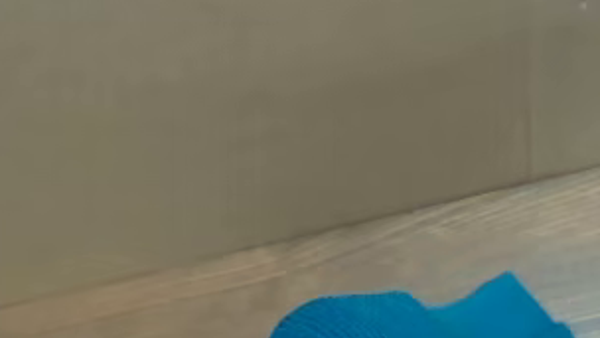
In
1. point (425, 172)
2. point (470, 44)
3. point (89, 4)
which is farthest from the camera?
point (425, 172)

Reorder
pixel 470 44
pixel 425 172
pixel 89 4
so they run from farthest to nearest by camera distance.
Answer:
pixel 425 172
pixel 470 44
pixel 89 4

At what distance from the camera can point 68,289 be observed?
77.6cm

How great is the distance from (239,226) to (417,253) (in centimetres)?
19.3

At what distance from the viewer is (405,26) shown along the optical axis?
519 millimetres

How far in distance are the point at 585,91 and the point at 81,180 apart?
47.8 cm

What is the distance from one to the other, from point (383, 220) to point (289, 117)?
0.190m

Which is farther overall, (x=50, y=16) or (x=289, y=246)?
(x=289, y=246)

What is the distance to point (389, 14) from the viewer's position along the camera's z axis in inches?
20.07

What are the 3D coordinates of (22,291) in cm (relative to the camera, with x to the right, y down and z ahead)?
(-34.3, 15.1, 77.6)

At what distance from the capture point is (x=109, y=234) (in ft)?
2.276

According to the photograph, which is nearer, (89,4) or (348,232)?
(89,4)

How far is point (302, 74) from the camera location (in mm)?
545

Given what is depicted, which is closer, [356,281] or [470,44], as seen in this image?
[470,44]

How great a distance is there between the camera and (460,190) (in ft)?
2.239

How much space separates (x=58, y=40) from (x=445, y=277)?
41.6 cm

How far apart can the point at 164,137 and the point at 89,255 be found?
0.719 ft

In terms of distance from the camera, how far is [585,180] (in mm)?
661

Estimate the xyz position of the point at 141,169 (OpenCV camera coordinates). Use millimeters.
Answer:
(-153, 1, 615)

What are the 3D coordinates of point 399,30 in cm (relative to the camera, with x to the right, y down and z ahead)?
(7.9, -10.9, 52.2)

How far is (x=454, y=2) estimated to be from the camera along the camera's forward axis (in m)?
0.509

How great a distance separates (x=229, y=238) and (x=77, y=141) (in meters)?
0.209

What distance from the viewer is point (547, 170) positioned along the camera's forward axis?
0.667 metres
